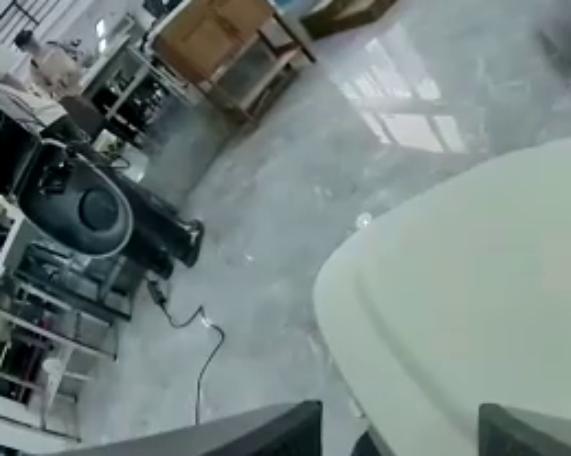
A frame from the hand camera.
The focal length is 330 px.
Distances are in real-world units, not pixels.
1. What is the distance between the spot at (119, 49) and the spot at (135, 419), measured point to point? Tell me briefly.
It's about 2.95 metres.
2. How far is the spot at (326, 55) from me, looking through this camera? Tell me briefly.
The camera is 1.97 metres from the spot at (326, 55).
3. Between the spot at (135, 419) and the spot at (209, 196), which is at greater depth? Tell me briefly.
The spot at (209, 196).
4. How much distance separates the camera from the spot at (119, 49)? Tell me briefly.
About 2.91 metres from the camera.
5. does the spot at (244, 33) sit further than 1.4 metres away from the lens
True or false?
True
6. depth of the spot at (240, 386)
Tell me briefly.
Its depth is about 0.97 metres.
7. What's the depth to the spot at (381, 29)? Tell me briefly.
Somewhere near 1.66 metres.
